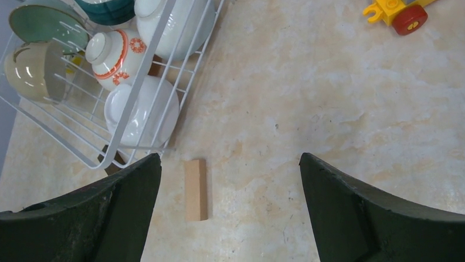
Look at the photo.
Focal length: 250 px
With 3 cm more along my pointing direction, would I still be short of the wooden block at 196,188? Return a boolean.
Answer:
True
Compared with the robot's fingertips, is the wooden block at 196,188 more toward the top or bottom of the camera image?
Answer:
The wooden block at 196,188 is nearer the bottom of the camera image than the robot's fingertips.
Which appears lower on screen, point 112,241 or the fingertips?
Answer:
In the shot, point 112,241 appears lower than the fingertips.
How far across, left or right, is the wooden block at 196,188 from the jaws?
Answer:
To be in line with the wooden block at 196,188, the fingertips should slide 47 mm to the left.
